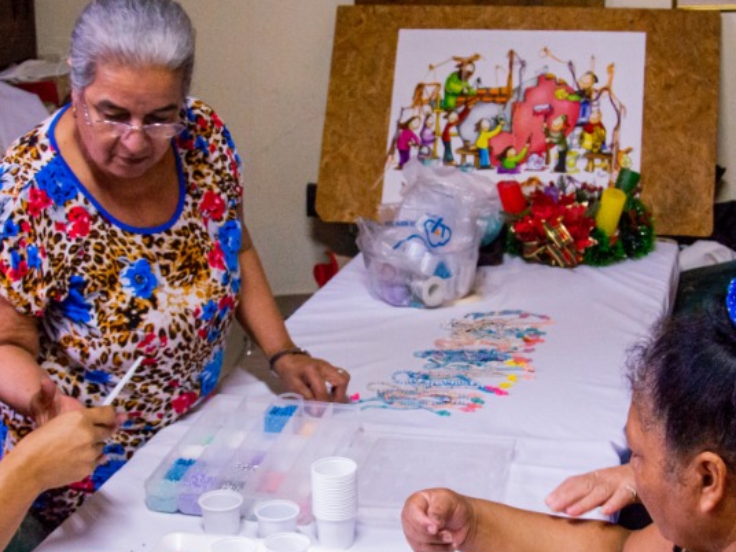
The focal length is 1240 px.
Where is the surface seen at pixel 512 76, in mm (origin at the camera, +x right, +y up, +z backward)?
(461, 634, -3927)

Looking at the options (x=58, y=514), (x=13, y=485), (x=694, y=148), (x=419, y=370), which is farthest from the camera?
(x=694, y=148)

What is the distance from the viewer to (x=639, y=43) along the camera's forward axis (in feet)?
12.7

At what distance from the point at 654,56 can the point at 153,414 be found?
2.29m

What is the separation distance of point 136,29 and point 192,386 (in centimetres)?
64

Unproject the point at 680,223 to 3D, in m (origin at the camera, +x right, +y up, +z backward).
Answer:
(0.95, 0.16, -3.72)

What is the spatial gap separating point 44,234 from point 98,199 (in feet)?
0.36

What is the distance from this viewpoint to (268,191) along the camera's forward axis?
445 cm

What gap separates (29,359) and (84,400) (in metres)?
0.16

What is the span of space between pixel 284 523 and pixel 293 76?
276cm

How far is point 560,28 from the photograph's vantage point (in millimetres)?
3919

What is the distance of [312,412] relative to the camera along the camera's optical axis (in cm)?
212

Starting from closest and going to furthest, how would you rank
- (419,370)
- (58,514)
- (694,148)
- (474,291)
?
(58,514) < (419,370) < (474,291) < (694,148)

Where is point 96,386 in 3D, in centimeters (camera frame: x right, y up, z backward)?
(-46, -19, -216)

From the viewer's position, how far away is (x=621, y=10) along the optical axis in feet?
12.8

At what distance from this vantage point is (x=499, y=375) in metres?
2.44

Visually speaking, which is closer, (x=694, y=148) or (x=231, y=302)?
(x=231, y=302)

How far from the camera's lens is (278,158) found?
14.5 feet

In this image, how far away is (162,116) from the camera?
2035 millimetres

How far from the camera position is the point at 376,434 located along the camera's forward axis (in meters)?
2.08

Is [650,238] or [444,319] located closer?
[444,319]

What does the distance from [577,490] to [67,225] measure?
93 centimetres

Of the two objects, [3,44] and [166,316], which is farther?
[3,44]
